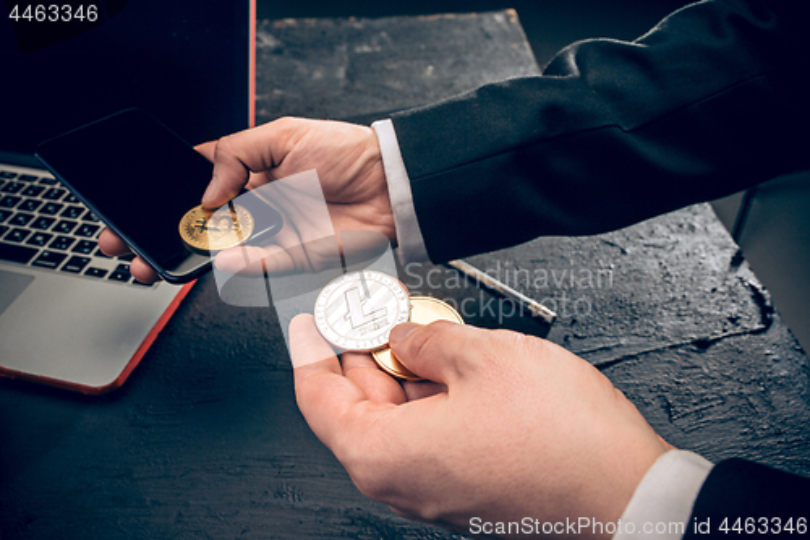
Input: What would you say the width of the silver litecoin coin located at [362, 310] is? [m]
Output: 0.042 m.
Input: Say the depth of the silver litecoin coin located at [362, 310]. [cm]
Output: 23.8 cm.
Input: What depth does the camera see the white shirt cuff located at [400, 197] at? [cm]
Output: 24.2 cm.
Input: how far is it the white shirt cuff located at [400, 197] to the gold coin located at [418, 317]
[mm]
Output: 54 mm.
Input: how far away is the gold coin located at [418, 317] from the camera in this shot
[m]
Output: 0.239 m.
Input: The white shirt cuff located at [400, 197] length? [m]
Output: 0.065 m.
